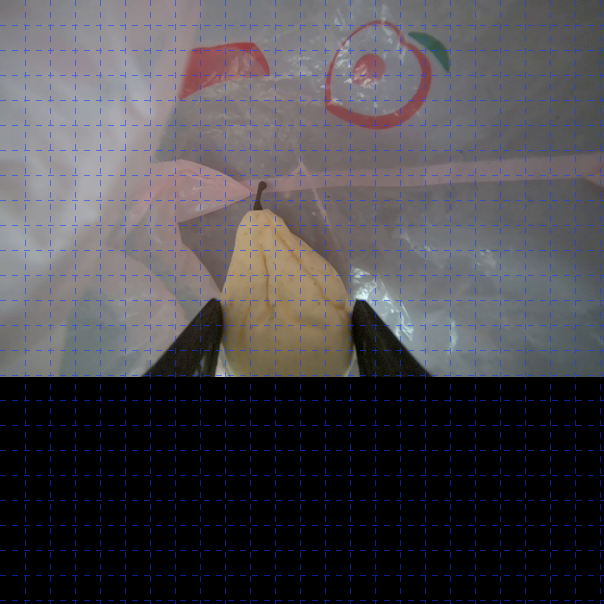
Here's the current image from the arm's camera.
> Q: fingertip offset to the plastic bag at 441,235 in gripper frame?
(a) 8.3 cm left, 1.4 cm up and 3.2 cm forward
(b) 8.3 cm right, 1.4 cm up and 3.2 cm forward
(b) 8.3 cm right, 1.4 cm up and 3.2 cm forward
